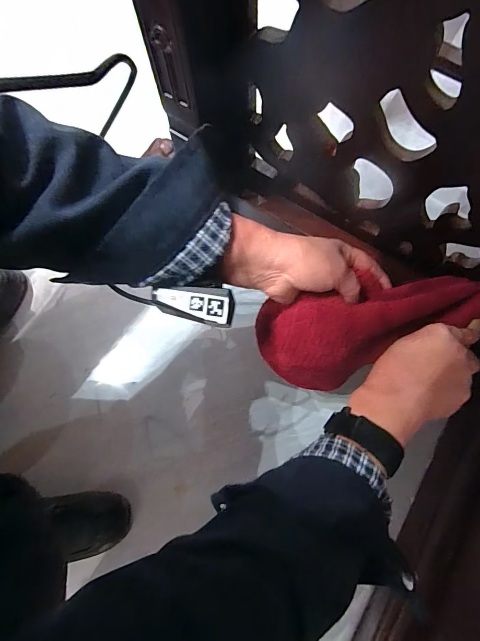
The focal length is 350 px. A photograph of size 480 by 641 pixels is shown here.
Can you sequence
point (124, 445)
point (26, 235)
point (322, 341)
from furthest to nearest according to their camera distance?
point (124, 445) → point (322, 341) → point (26, 235)

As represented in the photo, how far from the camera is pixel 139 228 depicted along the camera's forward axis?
0.259 metres

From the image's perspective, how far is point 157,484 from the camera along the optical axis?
52.6 cm

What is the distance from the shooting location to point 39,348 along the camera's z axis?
1.964 feet

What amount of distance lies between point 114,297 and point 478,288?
1.763 feet

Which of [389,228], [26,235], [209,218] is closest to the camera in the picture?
[26,235]

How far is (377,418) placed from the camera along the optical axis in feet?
0.866

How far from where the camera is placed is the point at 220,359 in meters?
0.582

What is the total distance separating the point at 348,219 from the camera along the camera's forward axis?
412 millimetres

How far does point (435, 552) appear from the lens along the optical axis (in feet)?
1.377

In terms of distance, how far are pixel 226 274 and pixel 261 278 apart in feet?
0.100

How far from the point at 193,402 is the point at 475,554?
0.431 m

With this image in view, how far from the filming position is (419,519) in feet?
1.546

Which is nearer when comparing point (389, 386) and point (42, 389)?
point (389, 386)

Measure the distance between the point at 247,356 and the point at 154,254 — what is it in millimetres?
332

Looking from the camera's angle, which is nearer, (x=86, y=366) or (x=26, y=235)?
(x=26, y=235)

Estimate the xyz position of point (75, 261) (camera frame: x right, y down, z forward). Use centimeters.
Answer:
(-12.1, -4.3, 27.1)

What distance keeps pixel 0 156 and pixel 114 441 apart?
450 mm

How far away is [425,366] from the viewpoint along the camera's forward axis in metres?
0.290

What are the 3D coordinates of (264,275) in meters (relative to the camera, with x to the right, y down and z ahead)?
(0.022, -0.038, 0.302)

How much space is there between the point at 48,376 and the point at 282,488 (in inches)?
19.07

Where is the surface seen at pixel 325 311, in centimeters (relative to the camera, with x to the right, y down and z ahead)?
(8.1, -0.8, 32.0)

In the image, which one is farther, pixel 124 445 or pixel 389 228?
pixel 124 445
